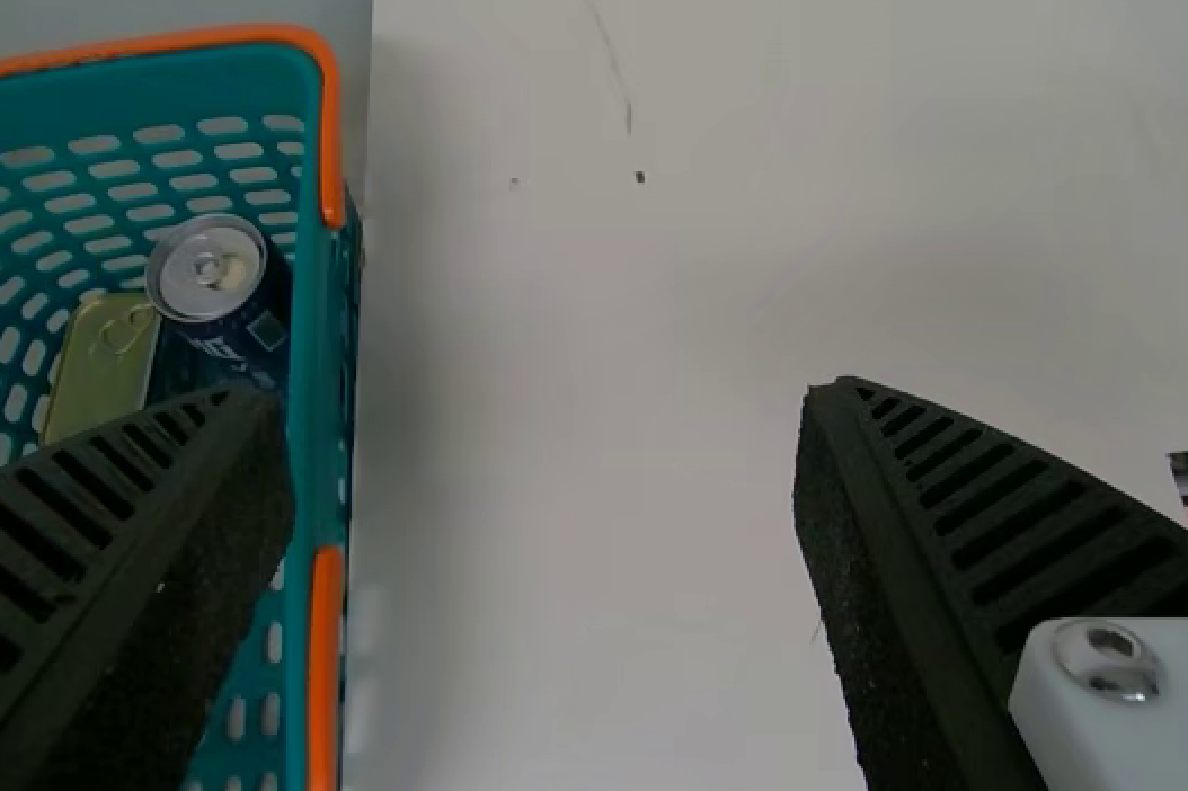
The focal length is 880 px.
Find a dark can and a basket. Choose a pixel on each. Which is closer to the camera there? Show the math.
Dark can: pixel (219, 280), depth ~ 38.3 cm
Basket: pixel (39, 170), depth ~ 45.6 cm
Depths: 38.3 < 45.6
Answer: dark can
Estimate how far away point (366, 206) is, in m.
0.41
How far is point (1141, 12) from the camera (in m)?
0.42
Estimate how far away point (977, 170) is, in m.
0.39
